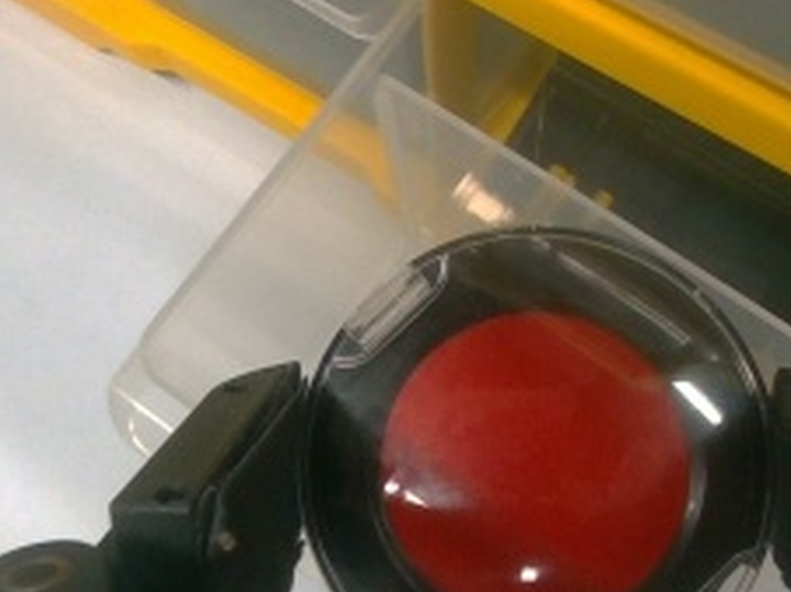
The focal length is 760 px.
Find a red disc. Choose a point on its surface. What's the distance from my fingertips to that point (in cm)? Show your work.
Where the fingertips would meet: pixel (517, 425), depth ≈ 11.2 cm
Red disc: pixel (533, 443), depth ≈ 8.3 cm
Forward = object depth - fingertip depth = 8.3 - 11.2 = -2.9 cm
Right of the fingertips ≈ 0.0 cm
Down from the fingertips ≈ 0.0 cm
Straight-line distance = √(forward² + right² + down²) = √((-2.9)² + 0.0² + 0.0²) = 2.9 cm
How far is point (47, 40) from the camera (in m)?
0.262
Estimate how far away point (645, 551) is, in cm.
8.2
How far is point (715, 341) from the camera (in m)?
0.084
